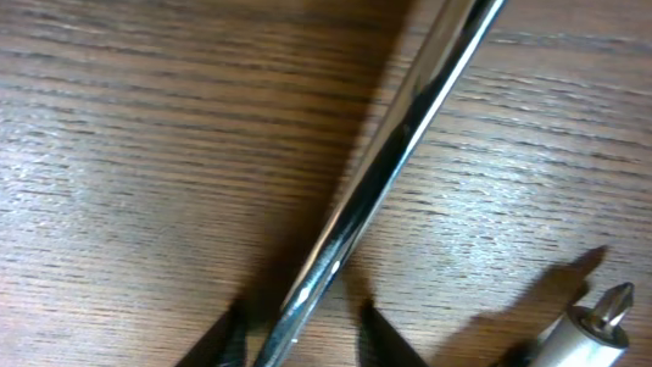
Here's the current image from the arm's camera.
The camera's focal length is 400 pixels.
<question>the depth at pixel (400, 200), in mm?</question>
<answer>78 millimetres</answer>
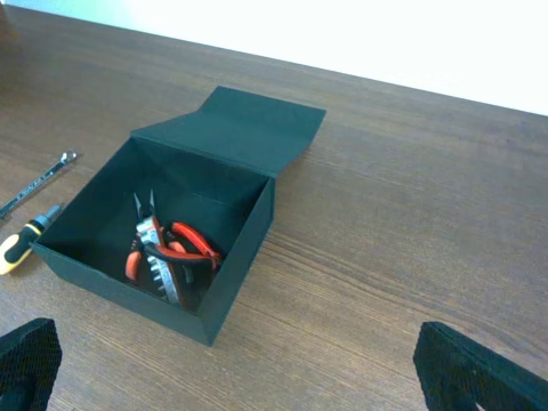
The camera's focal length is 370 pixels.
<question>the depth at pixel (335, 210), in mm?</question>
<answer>499 millimetres</answer>
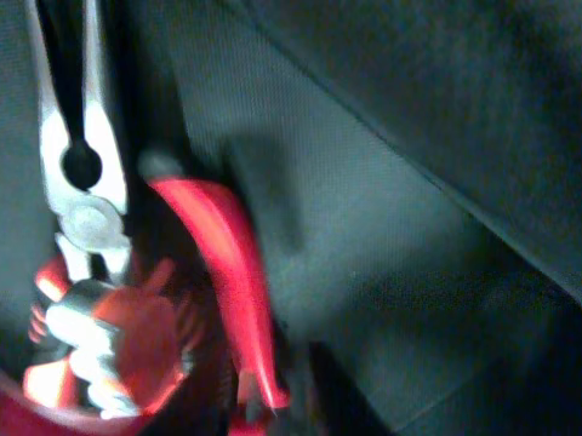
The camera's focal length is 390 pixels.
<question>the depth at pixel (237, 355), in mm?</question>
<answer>113 millimetres</answer>
